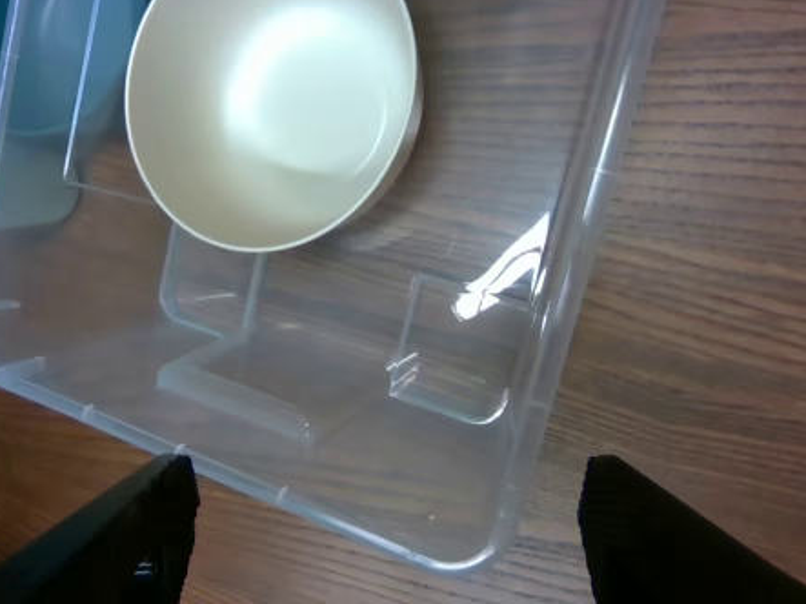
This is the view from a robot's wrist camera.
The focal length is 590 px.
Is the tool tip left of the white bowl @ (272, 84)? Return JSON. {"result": false}
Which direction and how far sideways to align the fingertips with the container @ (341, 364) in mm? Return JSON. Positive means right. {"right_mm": -25}
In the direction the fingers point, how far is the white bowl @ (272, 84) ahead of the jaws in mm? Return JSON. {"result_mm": 315}
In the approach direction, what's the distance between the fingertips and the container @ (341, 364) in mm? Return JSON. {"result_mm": 239}
